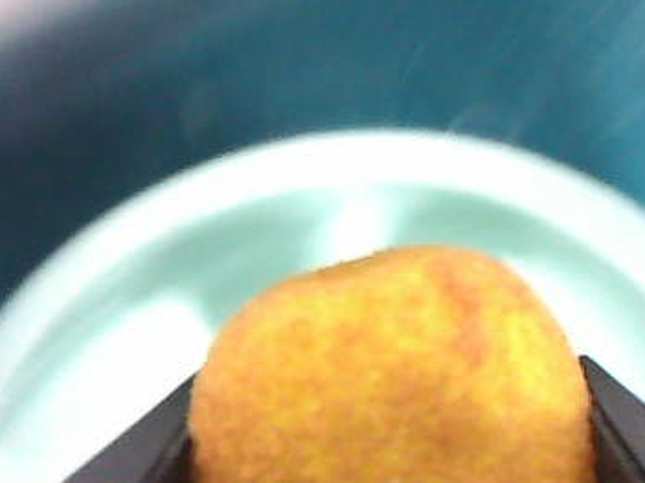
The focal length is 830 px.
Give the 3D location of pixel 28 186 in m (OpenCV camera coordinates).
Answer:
(-0.056, -0.011, 0.167)

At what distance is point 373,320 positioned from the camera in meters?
0.09

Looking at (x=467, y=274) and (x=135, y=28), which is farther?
(x=135, y=28)

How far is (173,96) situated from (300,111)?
0.03 meters

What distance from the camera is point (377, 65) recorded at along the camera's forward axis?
163 mm

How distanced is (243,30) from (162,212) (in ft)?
0.13

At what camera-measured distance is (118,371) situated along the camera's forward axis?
0.17m

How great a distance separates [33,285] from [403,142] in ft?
0.25

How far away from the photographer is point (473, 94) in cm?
16.3

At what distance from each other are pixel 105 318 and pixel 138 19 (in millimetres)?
59

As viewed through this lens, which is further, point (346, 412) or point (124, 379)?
point (124, 379)

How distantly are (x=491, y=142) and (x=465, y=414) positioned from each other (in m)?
0.09

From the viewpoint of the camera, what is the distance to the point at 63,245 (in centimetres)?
16.9

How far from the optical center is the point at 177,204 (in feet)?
0.55

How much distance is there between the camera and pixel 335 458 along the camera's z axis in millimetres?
88

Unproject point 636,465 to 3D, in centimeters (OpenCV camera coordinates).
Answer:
(3.4, 2.4, 9.0)

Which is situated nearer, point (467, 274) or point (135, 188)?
point (467, 274)

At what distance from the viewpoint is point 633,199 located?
166 millimetres

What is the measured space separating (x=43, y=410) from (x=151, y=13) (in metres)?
0.08

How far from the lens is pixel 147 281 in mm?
169

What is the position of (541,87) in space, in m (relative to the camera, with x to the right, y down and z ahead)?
(0.044, -0.031, 0.163)
